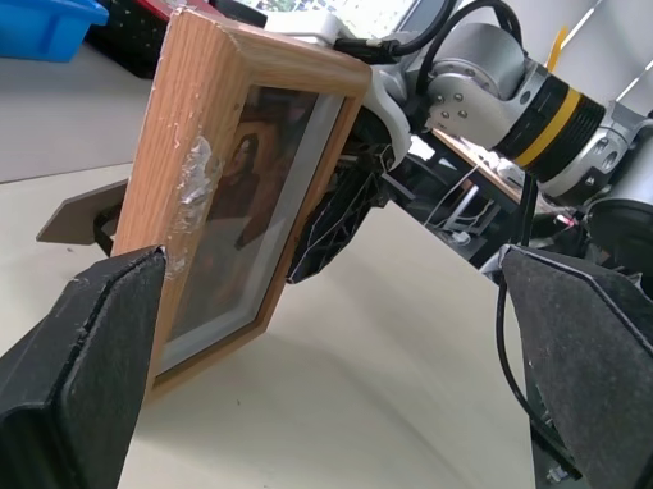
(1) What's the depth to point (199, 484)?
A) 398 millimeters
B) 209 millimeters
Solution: B)
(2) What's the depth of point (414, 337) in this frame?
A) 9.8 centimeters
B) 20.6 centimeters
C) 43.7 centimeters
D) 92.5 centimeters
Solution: C)
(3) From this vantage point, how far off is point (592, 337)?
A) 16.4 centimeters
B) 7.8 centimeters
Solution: B)
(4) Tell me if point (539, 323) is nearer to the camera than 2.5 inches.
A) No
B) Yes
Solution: A)
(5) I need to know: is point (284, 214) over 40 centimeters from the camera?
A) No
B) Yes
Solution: A)
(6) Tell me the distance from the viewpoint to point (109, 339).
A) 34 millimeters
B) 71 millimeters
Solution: B)
